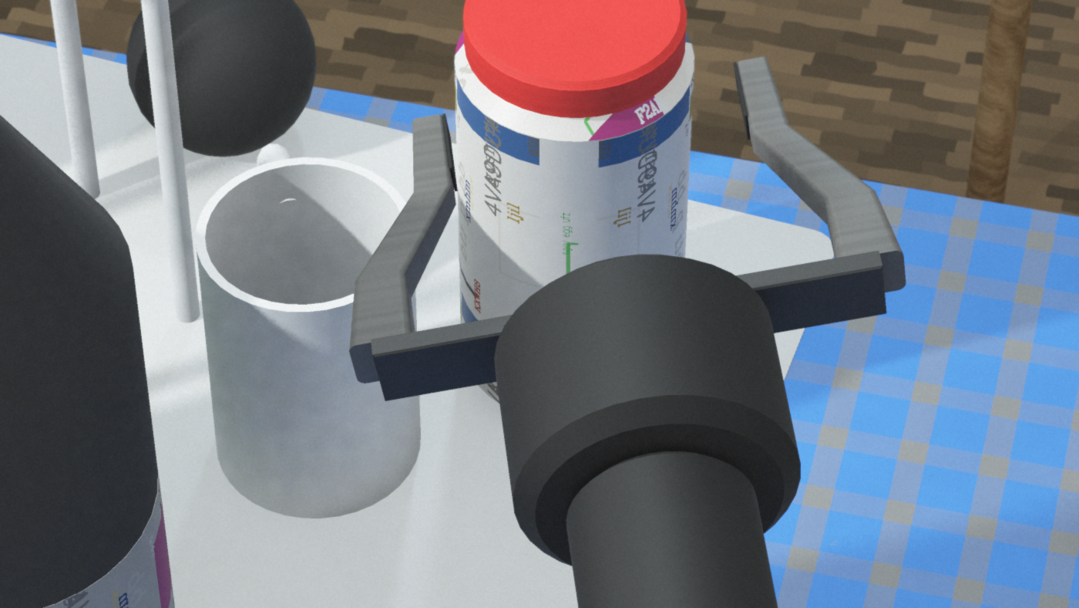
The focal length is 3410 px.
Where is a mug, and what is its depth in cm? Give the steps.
Pixel: (298, 355)
Edge pixels: (296, 158), (321, 517)
Apparent size = sqrt((321 - 296)**2 + (517 - 158)**2) = 360 px
Real size ~ 11.7 cm
Depth = focal length * real size / apparent size = 3410 * 11.7 / 360 = 110.8 cm
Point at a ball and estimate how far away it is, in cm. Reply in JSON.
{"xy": [231, 72], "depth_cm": 116.6}
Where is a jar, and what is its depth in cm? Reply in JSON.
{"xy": [567, 142], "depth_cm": 102.6}
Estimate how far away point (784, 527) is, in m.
1.096
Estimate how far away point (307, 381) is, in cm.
105.0
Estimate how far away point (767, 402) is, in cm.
81.9
